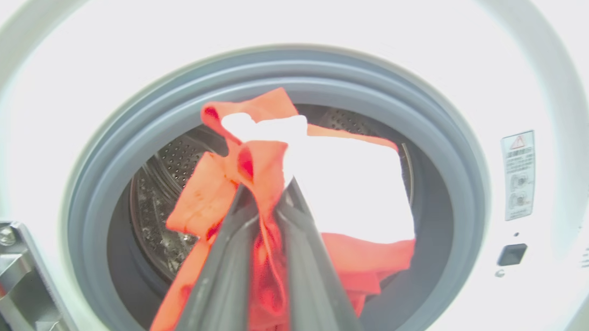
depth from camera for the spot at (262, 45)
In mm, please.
150 millimetres
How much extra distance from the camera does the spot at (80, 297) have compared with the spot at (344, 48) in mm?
54 millimetres
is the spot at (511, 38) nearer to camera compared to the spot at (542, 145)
yes
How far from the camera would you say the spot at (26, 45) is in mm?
128 millimetres
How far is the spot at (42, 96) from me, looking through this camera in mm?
144 millimetres
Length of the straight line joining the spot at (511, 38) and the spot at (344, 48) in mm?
103 millimetres
